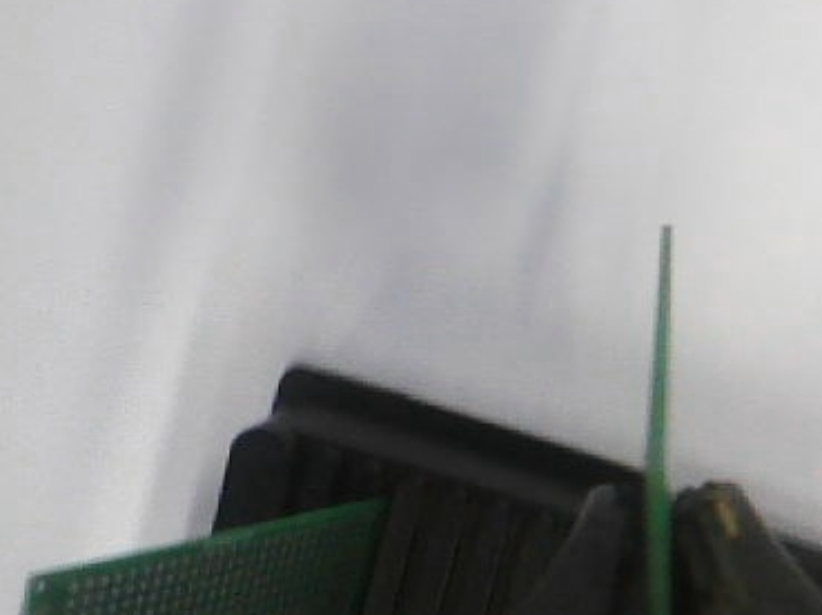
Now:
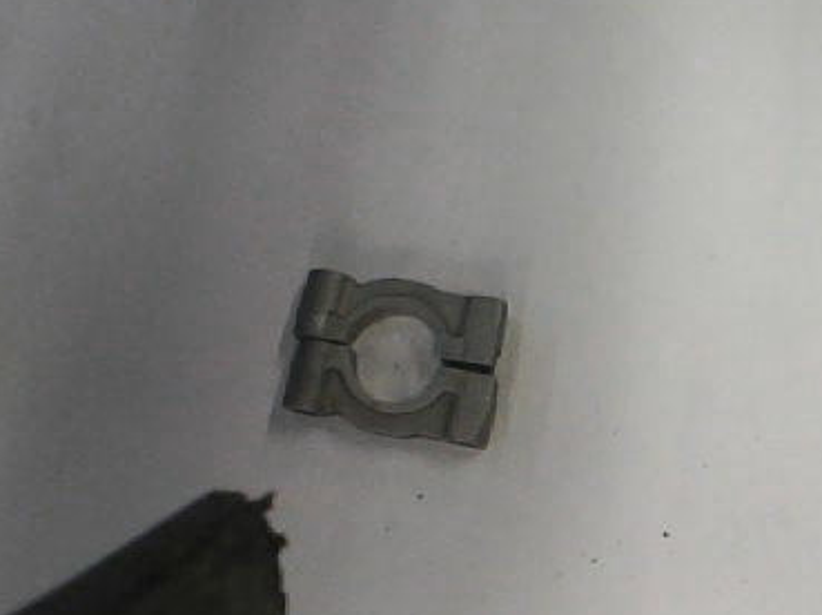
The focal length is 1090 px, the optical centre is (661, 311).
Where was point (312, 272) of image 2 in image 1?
out of view
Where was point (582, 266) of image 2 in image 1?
out of view
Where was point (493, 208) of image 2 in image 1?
out of view
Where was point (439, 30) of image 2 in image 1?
out of view
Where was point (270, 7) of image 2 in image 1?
out of view
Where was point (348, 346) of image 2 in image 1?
out of view
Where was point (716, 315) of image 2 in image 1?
out of view
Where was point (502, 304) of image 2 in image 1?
out of view
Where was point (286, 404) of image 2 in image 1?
out of view
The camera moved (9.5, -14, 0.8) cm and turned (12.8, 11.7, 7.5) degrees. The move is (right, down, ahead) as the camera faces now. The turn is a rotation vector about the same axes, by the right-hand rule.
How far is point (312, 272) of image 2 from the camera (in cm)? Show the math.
Match in image 1: out of view, so can't triangulate
Depth ≈ 28.7 cm
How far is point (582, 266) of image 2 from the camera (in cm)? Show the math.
Match in image 1: out of view, so can't triangulate
Depth ≈ 30.4 cm
